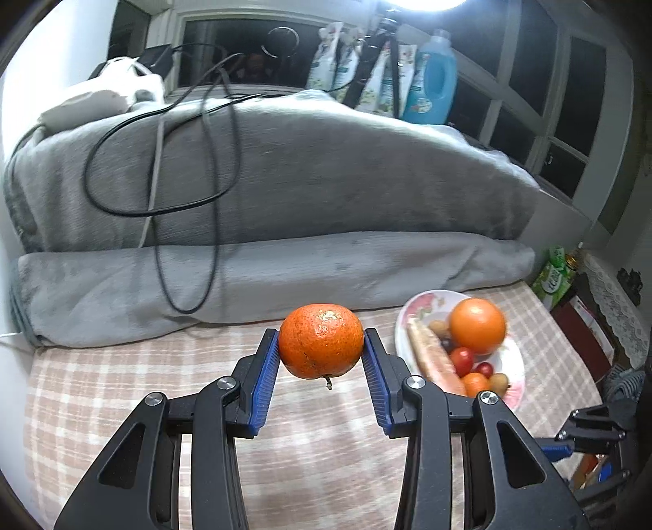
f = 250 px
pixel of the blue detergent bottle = 432,82
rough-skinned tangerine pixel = 321,341
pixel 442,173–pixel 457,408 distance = 27.3 cm
